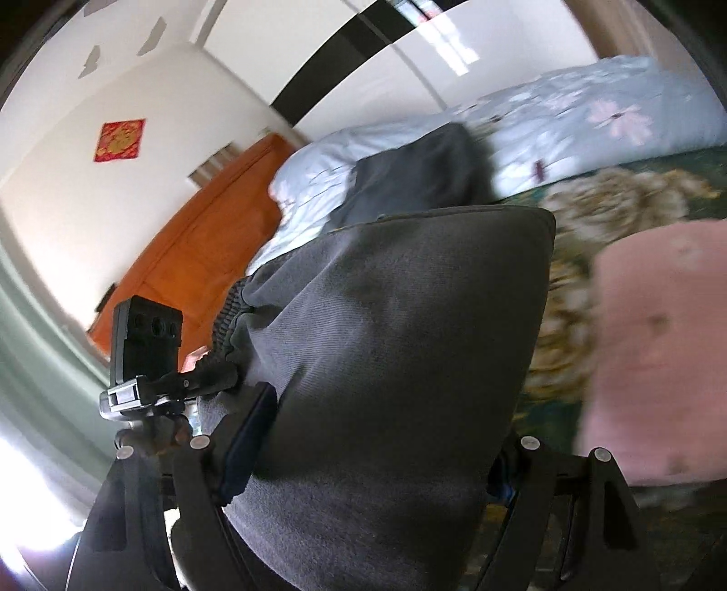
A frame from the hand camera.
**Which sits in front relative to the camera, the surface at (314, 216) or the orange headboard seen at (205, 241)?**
the surface at (314, 216)

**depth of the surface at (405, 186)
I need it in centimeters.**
46.6 cm

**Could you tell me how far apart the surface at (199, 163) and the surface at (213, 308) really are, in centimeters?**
96.2 cm

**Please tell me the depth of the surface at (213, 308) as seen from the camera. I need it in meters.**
1.285 m

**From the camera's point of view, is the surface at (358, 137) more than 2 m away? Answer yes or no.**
no

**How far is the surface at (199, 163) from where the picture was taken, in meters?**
1.347 m

